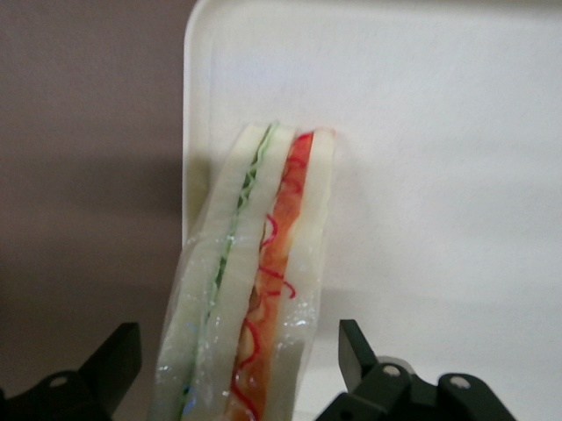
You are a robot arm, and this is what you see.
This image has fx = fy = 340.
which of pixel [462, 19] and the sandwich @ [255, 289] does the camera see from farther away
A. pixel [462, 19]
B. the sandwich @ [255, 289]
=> A
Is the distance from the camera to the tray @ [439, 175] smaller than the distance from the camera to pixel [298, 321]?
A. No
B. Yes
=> A
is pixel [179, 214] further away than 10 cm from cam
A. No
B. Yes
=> B
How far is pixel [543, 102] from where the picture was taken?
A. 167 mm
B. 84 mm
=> A
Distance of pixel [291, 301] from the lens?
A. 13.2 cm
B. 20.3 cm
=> A
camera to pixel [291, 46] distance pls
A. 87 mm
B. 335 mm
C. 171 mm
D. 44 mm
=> C
